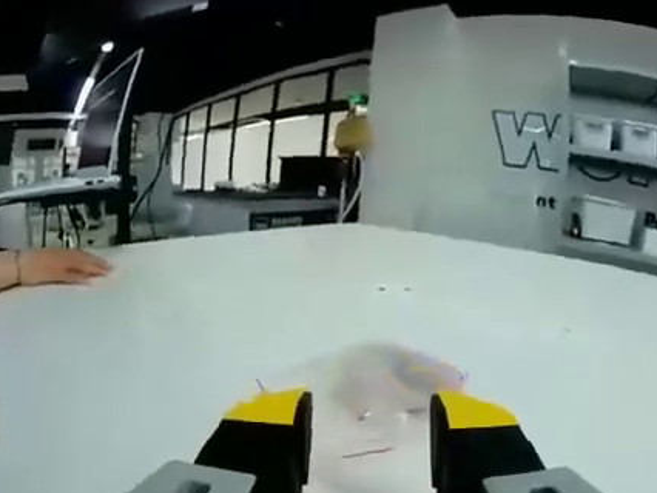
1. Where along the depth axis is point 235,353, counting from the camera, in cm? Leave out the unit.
23.9
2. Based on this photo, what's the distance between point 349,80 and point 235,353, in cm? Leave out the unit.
446.0
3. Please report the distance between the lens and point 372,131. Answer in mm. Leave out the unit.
3821
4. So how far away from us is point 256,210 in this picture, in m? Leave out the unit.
2.218
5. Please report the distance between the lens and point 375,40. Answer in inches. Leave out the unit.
143.0
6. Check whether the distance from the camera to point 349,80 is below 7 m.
yes
